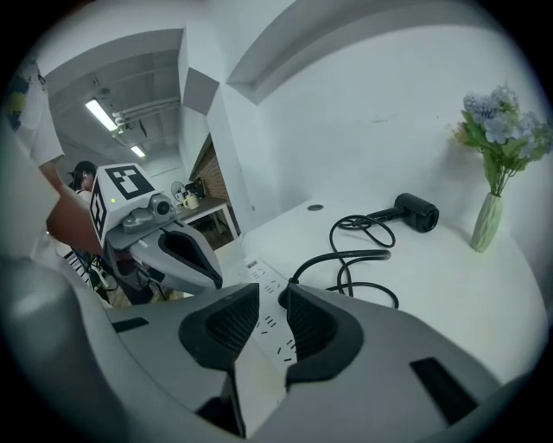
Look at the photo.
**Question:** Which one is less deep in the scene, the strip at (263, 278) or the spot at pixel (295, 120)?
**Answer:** strip at (263, 278)

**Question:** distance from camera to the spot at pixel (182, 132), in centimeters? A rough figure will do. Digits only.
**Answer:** 219

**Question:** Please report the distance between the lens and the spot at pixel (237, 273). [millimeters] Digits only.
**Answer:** 240

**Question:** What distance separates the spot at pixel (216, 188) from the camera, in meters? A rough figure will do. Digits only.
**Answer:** 2.12

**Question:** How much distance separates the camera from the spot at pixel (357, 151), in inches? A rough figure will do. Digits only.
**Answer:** 14

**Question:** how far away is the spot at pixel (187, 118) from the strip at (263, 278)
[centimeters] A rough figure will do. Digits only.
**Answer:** 253

